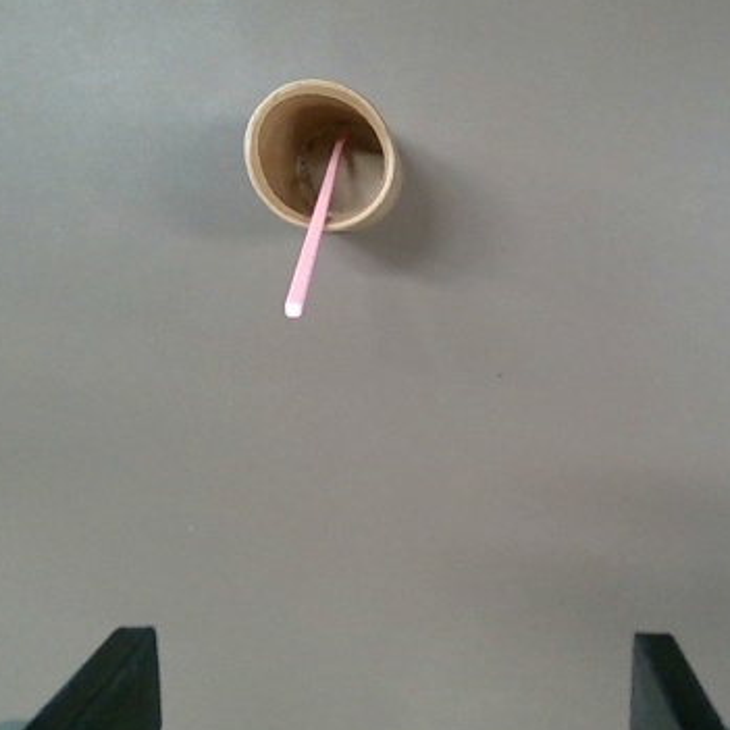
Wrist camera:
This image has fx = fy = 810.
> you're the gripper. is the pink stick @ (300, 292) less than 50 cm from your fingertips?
yes
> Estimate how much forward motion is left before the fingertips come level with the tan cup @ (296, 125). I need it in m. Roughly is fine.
0.35 m
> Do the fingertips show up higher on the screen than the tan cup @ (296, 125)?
no
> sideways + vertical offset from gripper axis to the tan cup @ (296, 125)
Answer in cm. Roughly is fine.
left: 8 cm / up: 16 cm
